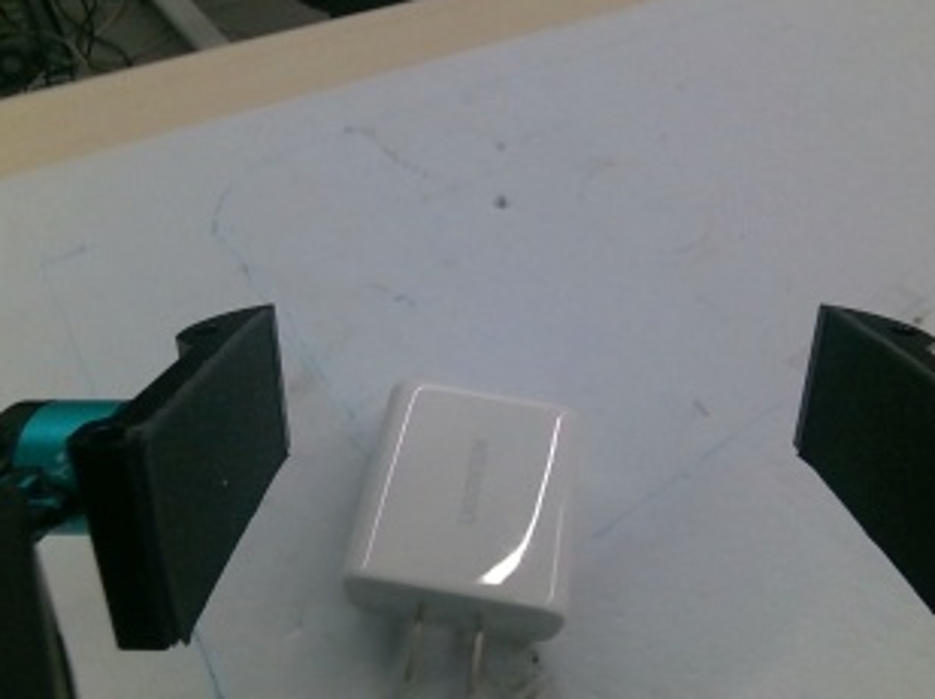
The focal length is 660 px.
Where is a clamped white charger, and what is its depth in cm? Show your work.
Location: (458, 540)
Opposite edges: (359, 521), (568, 557)
Apparent size = √((568 - 359)² + (557 - 521)²) = 212 px
Actual size ≈ 4.3 cm
Distance = focal length · actual size / apparent size = 660 · 4.3 / 212 = 13.4 cm
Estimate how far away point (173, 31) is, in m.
1.582
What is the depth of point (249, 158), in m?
0.241
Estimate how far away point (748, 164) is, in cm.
27.0
